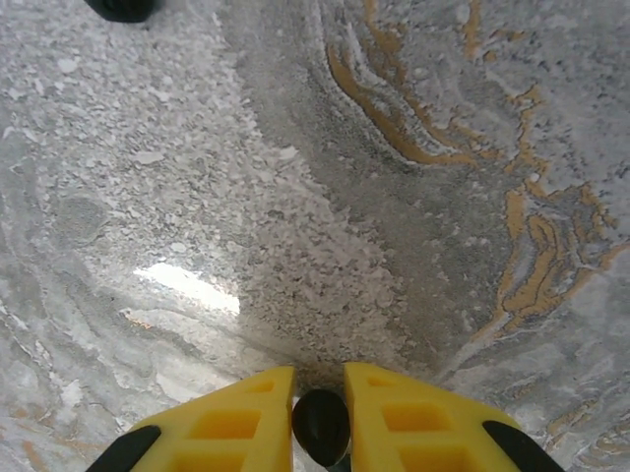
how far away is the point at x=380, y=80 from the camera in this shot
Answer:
71 mm
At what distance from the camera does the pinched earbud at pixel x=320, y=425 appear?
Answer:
87 mm
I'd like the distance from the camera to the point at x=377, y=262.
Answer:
83 mm
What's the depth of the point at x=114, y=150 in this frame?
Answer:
81 mm
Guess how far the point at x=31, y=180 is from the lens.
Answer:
85 mm
